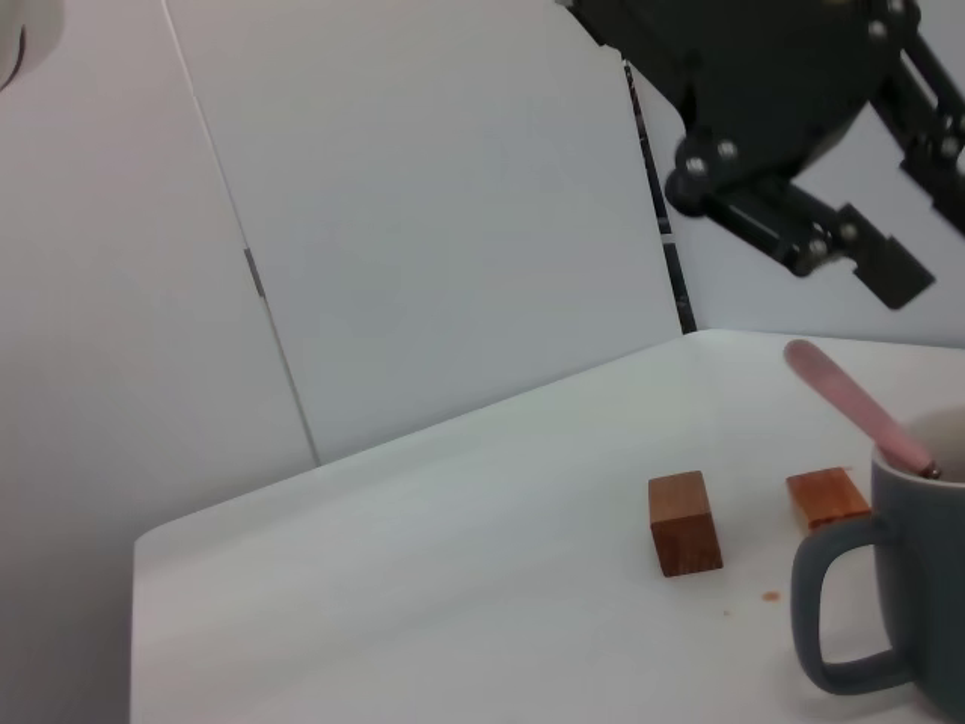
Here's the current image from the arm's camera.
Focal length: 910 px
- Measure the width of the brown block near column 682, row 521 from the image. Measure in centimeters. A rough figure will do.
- 3 centimeters
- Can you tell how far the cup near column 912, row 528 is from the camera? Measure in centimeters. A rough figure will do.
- 28 centimeters
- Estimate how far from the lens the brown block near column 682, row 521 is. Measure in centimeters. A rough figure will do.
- 44 centimeters
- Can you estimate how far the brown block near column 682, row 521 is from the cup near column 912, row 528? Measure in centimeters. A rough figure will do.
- 17 centimeters
